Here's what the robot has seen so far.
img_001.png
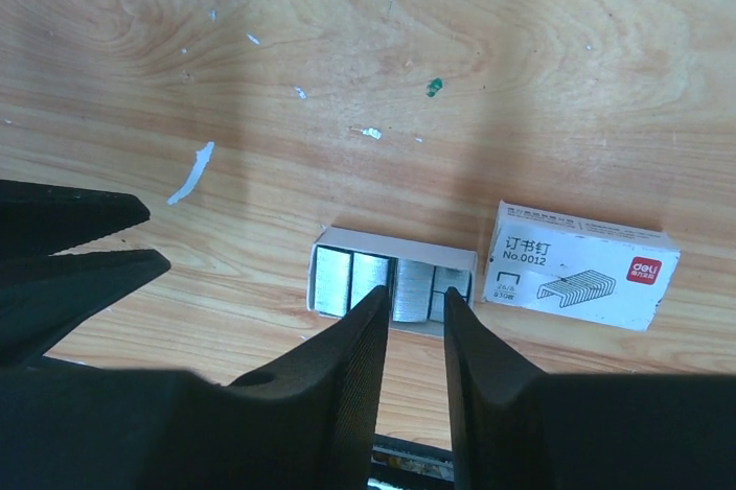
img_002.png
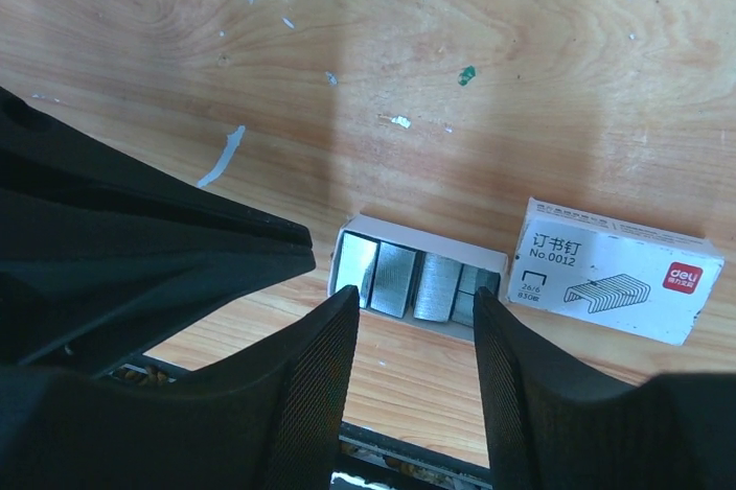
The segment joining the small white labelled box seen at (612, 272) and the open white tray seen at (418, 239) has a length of 6.2 cm.
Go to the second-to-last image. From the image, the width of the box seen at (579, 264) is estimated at 3.2 cm.
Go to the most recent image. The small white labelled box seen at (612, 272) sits 12.9 cm from the camera.
